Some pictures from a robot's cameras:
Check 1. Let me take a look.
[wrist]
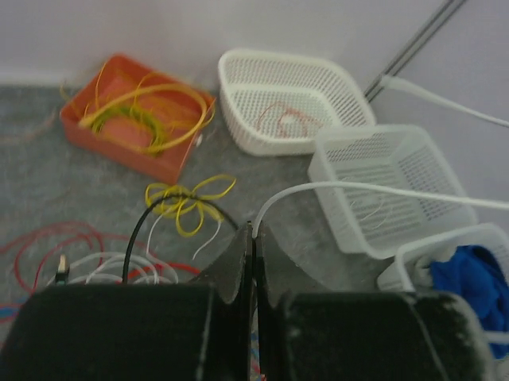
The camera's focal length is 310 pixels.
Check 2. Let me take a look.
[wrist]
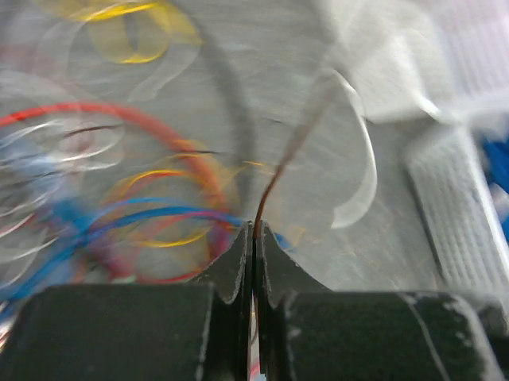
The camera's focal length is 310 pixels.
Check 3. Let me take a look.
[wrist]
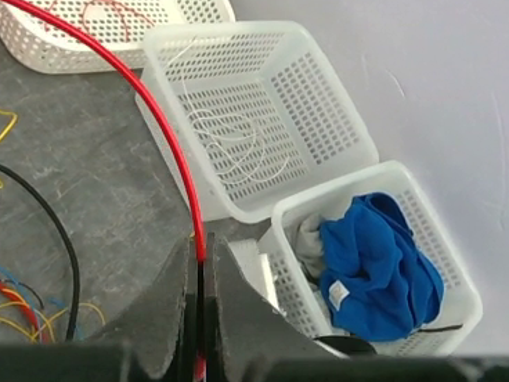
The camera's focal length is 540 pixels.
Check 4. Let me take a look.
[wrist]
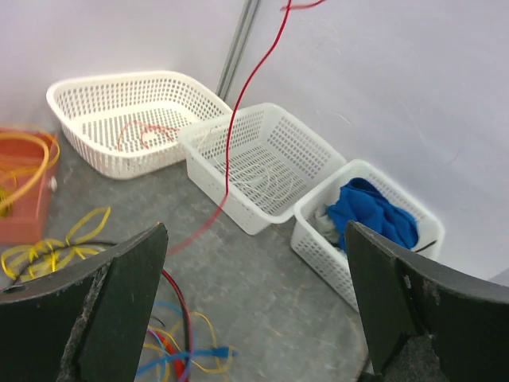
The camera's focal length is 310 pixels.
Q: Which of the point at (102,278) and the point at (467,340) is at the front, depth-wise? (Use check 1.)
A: Of the point at (102,278) and the point at (467,340), the shallower in depth is the point at (467,340).
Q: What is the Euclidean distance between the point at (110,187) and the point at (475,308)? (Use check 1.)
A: The point at (475,308) lies at a distance from the point at (110,187) of about 62.4 centimeters.
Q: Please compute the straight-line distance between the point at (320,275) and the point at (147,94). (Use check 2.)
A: The 3D distance between the point at (320,275) and the point at (147,94) comes to 25.4 centimeters.
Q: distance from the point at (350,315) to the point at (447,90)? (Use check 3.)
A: In the real scene, the point at (350,315) and the point at (447,90) are separated by 37.1 centimeters, point to point.
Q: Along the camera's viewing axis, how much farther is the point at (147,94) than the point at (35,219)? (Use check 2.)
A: Along the optical axis, the point at (147,94) is offset behind the point at (35,219) by 6.5 centimeters.
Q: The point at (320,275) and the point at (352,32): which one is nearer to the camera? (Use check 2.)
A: When the point at (320,275) and the point at (352,32) are compared by distance to the camera, the closer is the point at (320,275).
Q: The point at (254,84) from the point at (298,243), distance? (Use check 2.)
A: The direct distance between the point at (254,84) and the point at (298,243) works out to 18.5 centimeters.
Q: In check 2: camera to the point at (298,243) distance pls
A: The depth at the point at (298,243) is 33.1 centimeters.
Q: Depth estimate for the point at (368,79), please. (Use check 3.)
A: Relative to the camera, the point at (368,79) sits at a depth of 88.7 centimeters.
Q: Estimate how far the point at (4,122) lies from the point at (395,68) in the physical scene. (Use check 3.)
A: The actual distance between the point at (395,68) and the point at (4,122) is close to 57.7 centimeters.
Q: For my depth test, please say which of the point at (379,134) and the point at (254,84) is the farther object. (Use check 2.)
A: Looking at the point at (379,134) and the point at (254,84), the one further back is the point at (379,134).
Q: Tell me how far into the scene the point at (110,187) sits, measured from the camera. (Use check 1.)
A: The camera is separated from the point at (110,187) by 49.8 centimeters.
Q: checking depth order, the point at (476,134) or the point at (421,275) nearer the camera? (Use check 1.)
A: In the depth comparison of the point at (476,134) and the point at (421,275), the closer one is the point at (421,275).
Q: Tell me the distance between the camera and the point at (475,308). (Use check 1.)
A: The estimated depth of the point at (475,308) from the camera is 50.3 centimeters.
